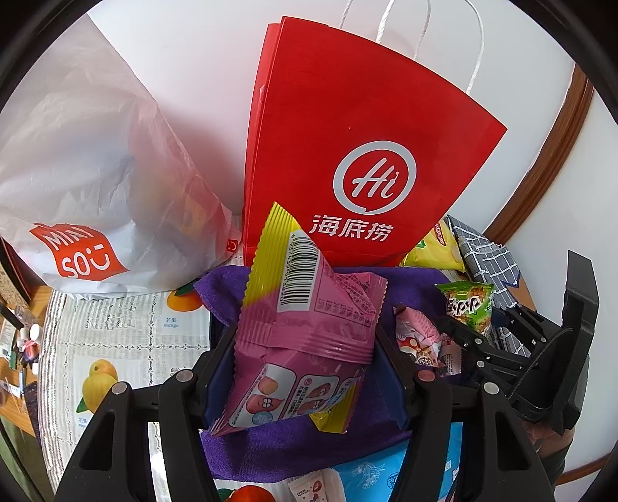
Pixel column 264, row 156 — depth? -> About 16.5 centimeters
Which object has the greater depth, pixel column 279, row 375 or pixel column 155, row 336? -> Pixel column 155, row 336
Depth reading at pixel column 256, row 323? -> About 9.2 centimeters
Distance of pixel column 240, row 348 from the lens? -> About 8.9 centimeters
